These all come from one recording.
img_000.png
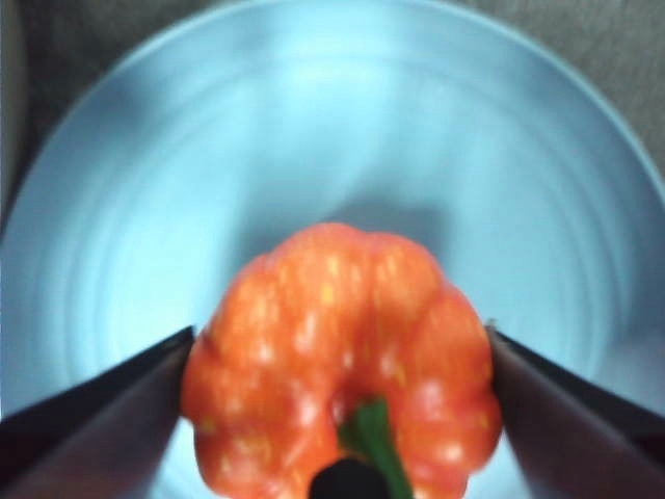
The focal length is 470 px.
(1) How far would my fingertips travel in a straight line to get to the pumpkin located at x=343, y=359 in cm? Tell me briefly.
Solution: Looks like 3.2 cm.
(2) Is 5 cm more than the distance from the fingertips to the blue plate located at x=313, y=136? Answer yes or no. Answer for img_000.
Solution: No
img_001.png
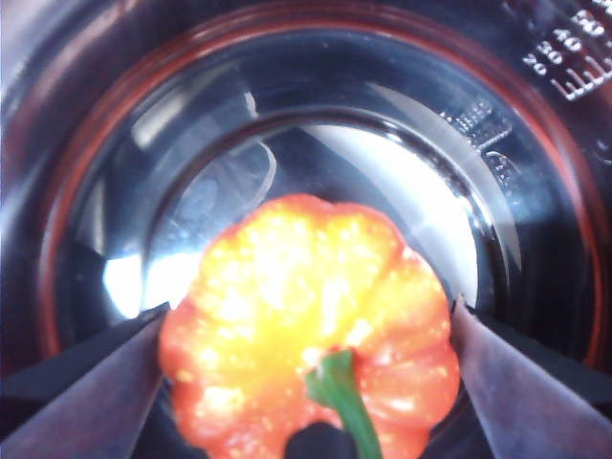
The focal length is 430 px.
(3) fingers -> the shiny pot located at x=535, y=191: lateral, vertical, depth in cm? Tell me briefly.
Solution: Travel 7.8 cm right, 3.0 cm up and 3.0 cm forward.
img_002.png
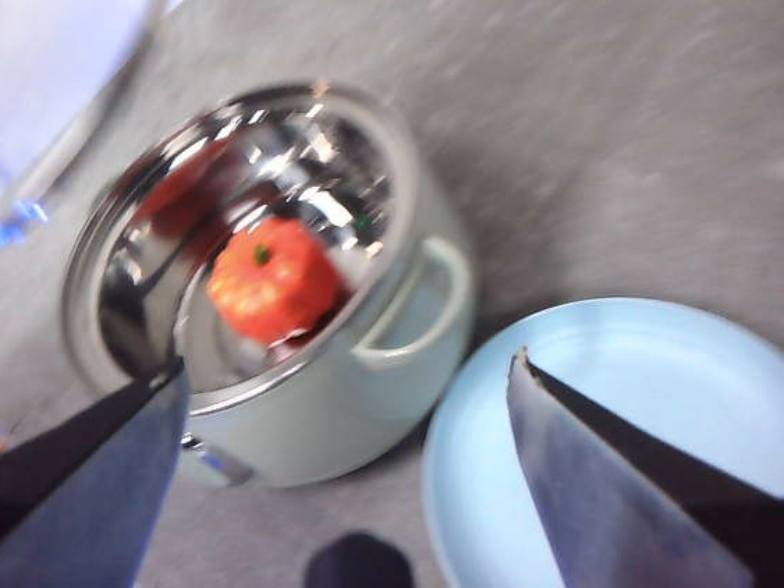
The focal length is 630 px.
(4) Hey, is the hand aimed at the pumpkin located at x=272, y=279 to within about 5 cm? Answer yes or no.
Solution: No
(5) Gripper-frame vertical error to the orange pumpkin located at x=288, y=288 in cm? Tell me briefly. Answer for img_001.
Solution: Estimate: 2.5 cm up.
